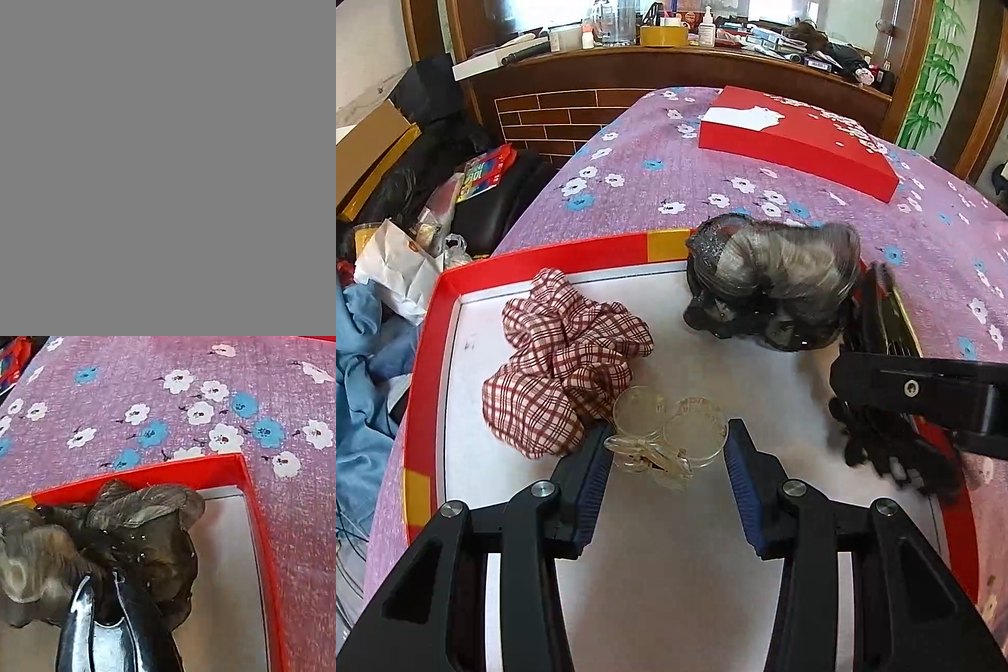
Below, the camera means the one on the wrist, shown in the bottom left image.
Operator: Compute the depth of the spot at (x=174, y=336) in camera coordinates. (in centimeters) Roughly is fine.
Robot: 29 cm
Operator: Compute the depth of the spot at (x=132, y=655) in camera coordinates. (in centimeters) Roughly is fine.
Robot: 9 cm
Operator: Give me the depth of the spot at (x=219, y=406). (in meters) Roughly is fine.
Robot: 0.23 m
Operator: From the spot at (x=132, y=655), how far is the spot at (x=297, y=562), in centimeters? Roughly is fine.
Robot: 10 cm
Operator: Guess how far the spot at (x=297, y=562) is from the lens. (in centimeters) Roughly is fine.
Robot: 16 cm
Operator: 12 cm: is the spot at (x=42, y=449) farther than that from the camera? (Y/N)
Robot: Y
